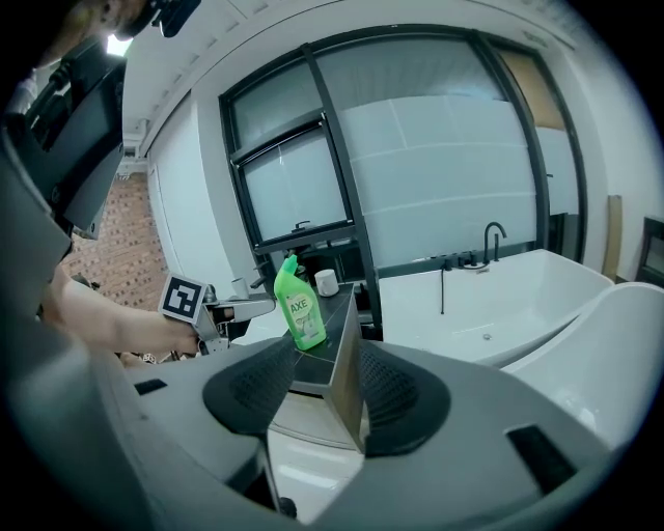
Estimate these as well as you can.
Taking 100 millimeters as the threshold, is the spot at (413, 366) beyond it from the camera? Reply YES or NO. NO.
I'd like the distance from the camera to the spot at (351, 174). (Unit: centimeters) 93.0
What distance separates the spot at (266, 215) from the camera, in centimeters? 125.1
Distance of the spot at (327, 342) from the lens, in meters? 0.380
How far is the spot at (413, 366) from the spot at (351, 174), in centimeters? 107.8
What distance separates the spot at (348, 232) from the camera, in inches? 41.6
